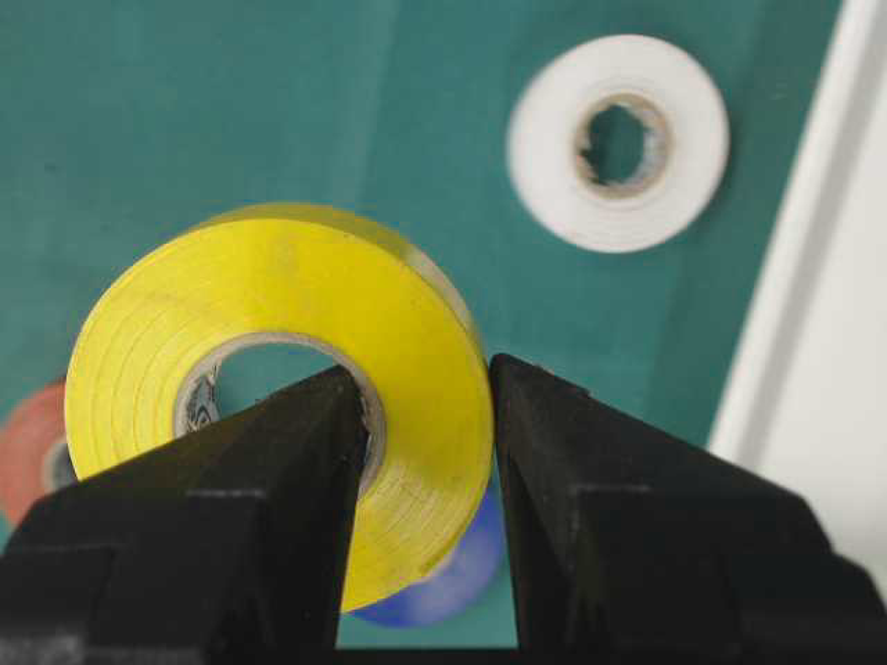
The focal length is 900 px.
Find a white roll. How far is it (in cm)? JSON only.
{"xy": [642, 75], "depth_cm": 31.2}
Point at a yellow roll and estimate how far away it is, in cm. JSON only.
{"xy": [322, 277], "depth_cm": 13.6}
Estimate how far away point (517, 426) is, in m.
0.125
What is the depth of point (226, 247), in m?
0.136
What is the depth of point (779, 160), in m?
0.342
